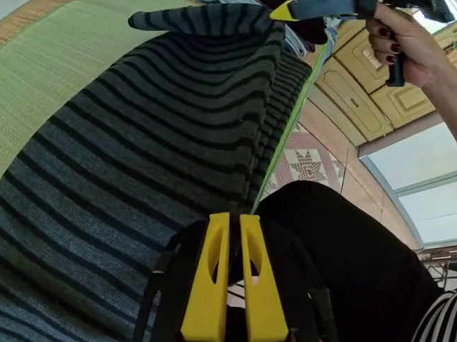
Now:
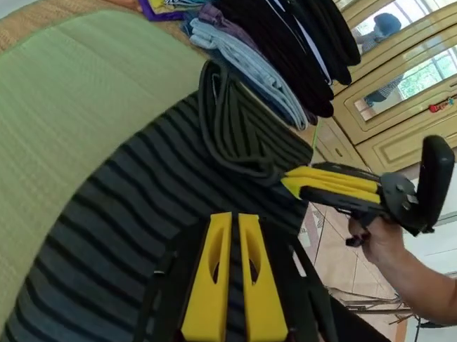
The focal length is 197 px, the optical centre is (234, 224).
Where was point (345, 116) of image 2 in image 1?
[355, 64]
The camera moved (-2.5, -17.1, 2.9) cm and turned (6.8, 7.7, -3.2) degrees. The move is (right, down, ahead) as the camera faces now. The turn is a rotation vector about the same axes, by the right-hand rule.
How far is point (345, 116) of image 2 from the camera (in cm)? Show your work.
Same point in image 1: (355, 64)
Lens distortion: too large to triangulate
Depth ≈ 111.0 cm
